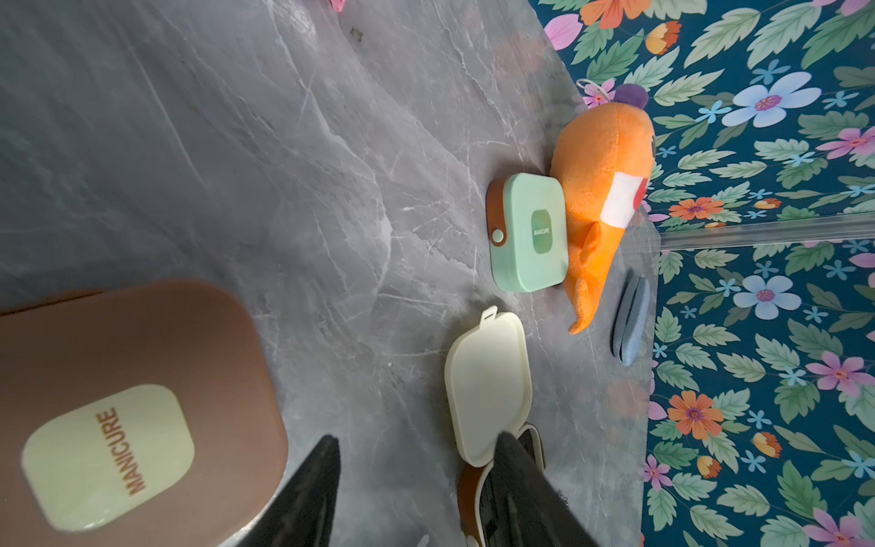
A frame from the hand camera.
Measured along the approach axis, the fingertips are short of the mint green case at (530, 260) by 0.202 metres.
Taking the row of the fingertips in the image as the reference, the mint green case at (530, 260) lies above it.
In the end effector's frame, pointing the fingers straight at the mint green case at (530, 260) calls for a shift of 0.101 metres to the right and 0.032 metres down.
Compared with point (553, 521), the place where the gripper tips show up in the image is higher.
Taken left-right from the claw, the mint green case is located 0.101 metres to the right.
